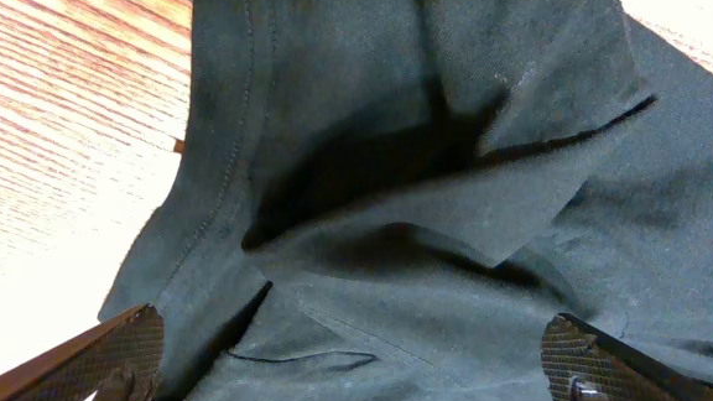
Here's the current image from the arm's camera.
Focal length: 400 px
Starting from the current fingertip position, how should the arm move in the gripper frame to reach the fabric at (448,185) (m)? Positive means right and up and forward.

+0.03, +0.01, +0.06

